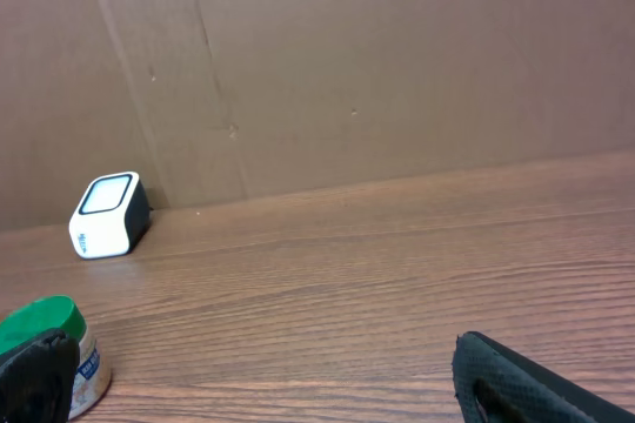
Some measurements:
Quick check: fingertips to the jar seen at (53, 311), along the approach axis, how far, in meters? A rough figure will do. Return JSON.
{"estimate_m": 0.18}
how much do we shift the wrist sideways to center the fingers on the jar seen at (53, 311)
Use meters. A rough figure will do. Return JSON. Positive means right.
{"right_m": -0.18}
